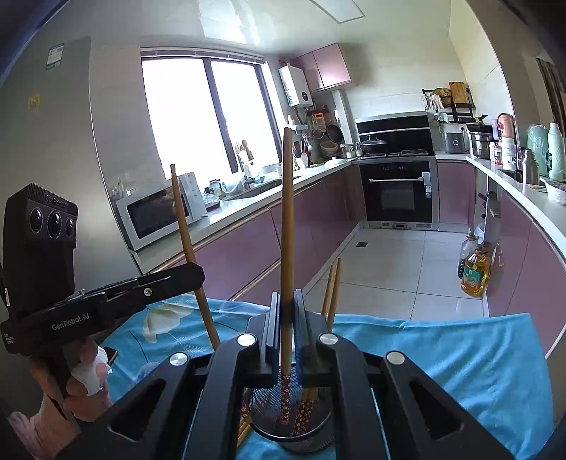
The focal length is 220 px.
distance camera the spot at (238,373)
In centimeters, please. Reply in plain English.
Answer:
The spot at (238,373) appears at a camera distance of 6.3 cm.
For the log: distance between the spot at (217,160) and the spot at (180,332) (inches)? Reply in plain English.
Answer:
The direct distance between the spot at (217,160) and the spot at (180,332) works out to 62.9 in.
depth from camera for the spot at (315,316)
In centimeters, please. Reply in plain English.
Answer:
The distance from the camera to the spot at (315,316) is 9.6 cm.
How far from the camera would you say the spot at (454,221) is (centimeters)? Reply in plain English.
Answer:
The range from the camera to the spot at (454,221) is 171.7 cm.
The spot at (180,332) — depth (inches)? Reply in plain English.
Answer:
Along the camera's viewing axis, the spot at (180,332) is 16.7 in out.
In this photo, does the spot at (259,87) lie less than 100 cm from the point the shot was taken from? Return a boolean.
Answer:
False
